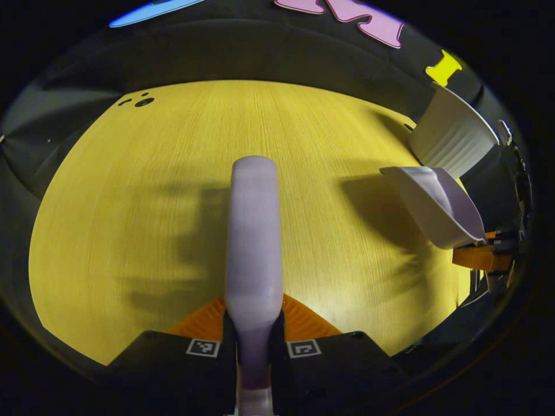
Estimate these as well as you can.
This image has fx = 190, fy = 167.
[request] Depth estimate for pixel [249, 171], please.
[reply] 13.6 cm from the camera.
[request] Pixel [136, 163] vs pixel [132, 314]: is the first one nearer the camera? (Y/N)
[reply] N
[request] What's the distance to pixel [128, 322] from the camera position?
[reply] I'd estimate 11.0 cm.
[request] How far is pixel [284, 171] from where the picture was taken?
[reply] Somewhere near 24.9 cm.
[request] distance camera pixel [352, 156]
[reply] It's roughly 29.8 cm from the lens.
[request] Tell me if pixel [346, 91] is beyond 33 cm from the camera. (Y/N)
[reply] Y
